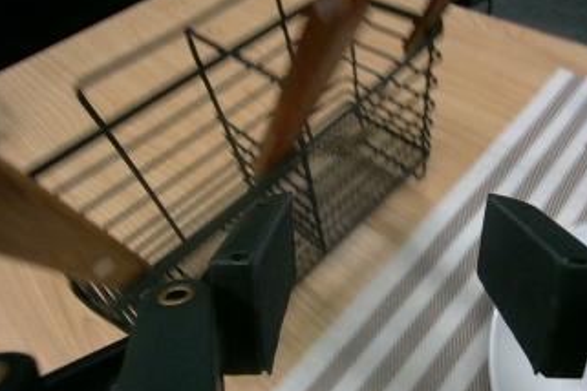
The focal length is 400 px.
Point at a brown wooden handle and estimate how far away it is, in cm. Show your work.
Pixel: (19, 221)
Endpoints: (14, 257), (55, 199)
Span in pixels = sqrt((55 - 14)^2 + (257 - 199)^2) = 71 px
Physical span ≈ 1.6 cm
Distance from the camera = focal length * physical span / span in pixels = 400 * 1.6 / 71 = 9.0 cm
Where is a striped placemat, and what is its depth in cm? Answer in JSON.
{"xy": [394, 369], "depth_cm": 22.8}
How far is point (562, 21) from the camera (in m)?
1.509
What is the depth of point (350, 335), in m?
0.243
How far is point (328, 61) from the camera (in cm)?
10.7
